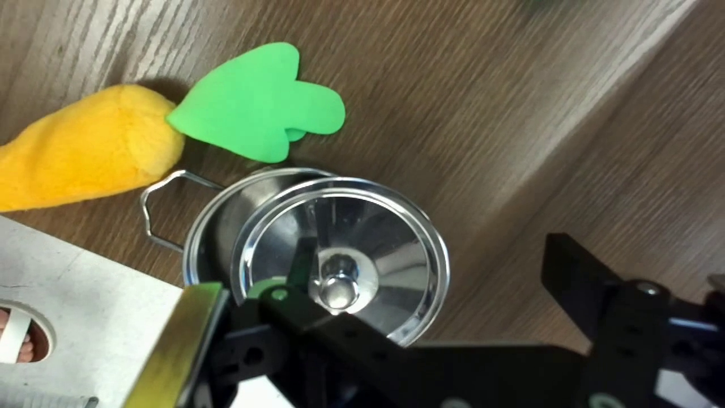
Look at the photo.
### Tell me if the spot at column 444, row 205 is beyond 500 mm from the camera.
nope

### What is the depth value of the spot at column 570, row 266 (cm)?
13.8 cm

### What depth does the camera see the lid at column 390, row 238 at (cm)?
17.8 cm

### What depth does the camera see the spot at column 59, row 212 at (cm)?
19.8 cm

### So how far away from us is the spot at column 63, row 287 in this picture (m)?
1.041 m

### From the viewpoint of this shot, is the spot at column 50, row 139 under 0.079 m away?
nope

